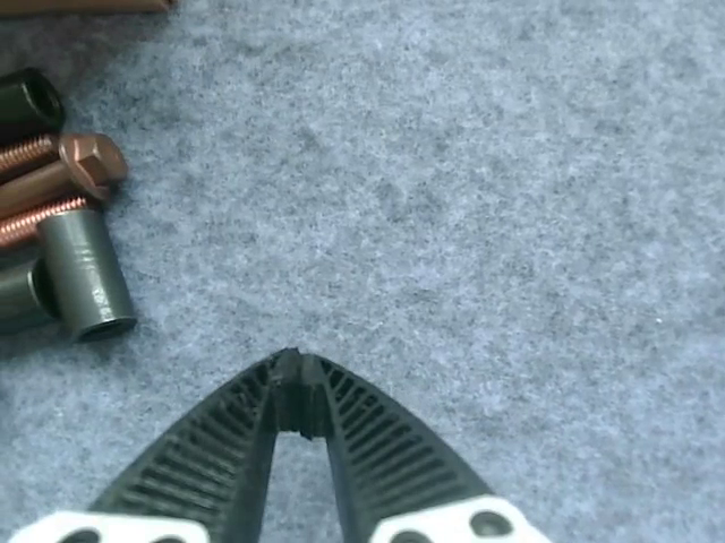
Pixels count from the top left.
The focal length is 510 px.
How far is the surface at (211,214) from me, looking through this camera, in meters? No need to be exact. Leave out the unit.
0.16

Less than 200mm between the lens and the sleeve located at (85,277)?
Yes.

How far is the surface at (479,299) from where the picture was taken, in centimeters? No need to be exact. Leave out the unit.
14

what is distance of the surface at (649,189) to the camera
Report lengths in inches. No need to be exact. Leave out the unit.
5

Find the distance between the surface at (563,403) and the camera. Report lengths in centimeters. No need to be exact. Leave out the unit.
13

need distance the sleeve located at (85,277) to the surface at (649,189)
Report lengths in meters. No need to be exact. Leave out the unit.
0.15

